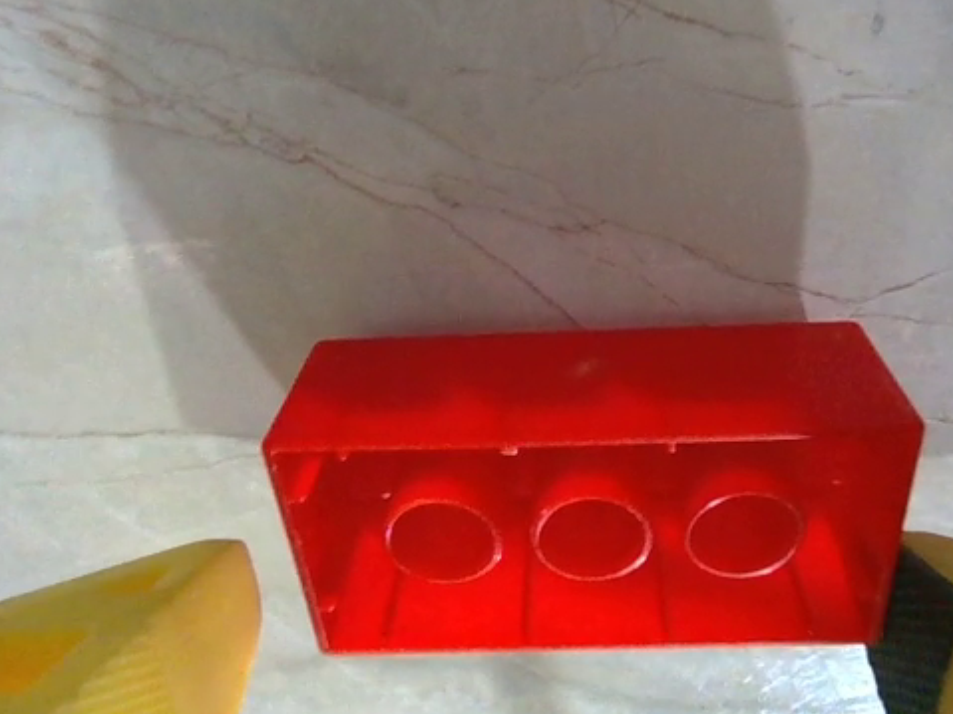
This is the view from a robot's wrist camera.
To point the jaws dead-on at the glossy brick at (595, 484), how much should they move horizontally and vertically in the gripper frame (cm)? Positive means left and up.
-0.3, 1.9
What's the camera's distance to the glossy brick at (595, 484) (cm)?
8.0
